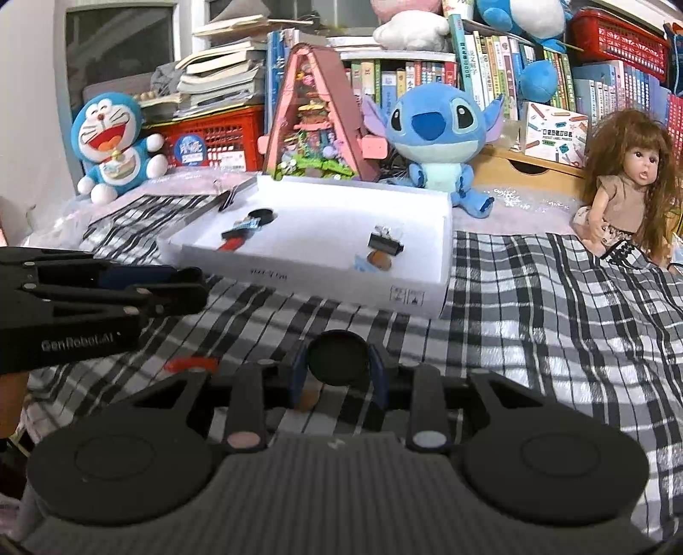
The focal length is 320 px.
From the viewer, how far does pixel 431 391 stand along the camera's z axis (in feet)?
0.250

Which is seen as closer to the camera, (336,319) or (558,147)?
(336,319)

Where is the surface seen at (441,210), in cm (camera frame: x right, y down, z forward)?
(14.1, -8.4, 41.2)

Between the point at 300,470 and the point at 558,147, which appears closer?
the point at 300,470

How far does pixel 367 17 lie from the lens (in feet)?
2.063

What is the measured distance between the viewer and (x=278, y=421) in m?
0.177

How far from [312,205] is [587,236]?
1.324 ft

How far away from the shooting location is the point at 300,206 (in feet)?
1.416

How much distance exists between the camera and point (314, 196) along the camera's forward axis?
458mm

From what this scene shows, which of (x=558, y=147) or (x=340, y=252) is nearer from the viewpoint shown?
(x=340, y=252)

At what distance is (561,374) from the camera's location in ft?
0.617

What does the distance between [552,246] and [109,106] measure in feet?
2.646

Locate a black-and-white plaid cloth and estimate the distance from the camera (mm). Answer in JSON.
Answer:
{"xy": [534, 307], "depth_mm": 241}

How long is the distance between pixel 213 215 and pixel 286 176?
0.436ft

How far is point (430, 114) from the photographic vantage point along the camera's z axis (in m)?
0.368

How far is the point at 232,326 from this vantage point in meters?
0.244

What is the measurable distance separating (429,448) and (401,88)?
0.584 metres

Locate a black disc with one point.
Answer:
(340, 357)

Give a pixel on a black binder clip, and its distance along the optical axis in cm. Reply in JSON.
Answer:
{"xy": [385, 243], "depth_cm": 32.7}

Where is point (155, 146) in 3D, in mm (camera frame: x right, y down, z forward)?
(-411, -283, 590)
